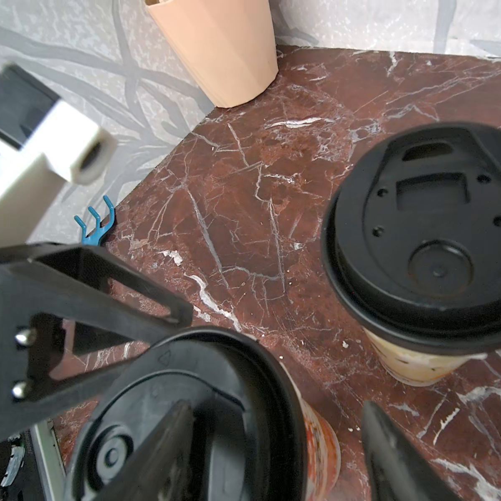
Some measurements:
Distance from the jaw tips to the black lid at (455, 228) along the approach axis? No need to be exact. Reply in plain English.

The forward offset of the black lid at (455, 228) from the gripper's fingertips along the tool axis is 0.03 m.

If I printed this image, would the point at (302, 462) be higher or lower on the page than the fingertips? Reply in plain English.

The point at (302, 462) is lower in the image.

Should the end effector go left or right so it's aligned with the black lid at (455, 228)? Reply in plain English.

In the photo, the black lid at (455, 228) is found to the right of the gripper.

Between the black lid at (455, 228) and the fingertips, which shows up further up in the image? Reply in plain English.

In the image, the black lid at (455, 228) appears further up.

